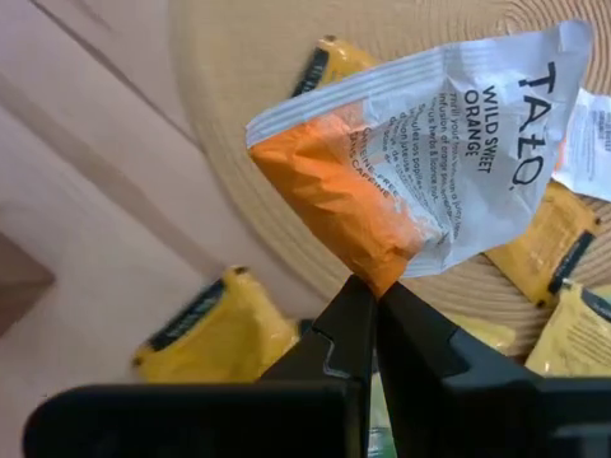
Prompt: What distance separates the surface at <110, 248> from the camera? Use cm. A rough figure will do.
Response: 19 cm

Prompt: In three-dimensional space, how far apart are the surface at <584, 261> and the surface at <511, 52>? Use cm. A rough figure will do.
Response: 19 cm

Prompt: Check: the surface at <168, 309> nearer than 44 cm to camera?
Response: yes

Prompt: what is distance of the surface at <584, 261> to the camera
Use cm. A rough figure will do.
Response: 23 cm

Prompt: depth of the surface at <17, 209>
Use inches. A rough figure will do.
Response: 7 in

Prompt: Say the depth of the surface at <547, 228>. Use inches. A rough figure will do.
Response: 9 in

